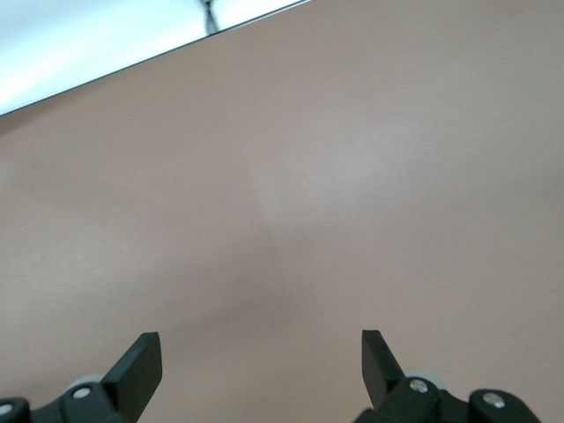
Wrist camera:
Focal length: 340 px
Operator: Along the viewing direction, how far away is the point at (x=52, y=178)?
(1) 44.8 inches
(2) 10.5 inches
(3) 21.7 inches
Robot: (3) 21.7 inches
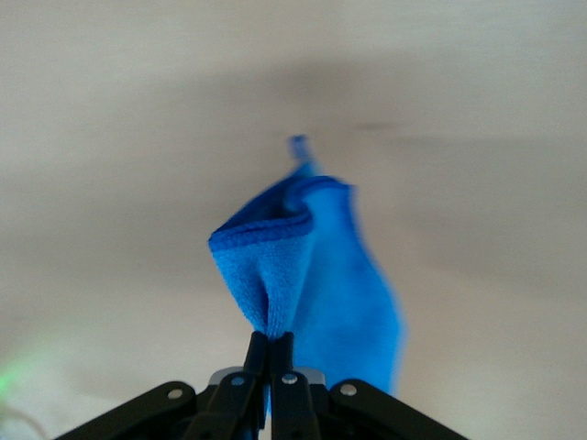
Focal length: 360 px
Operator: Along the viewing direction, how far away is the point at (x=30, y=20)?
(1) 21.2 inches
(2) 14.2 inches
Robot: (2) 14.2 inches
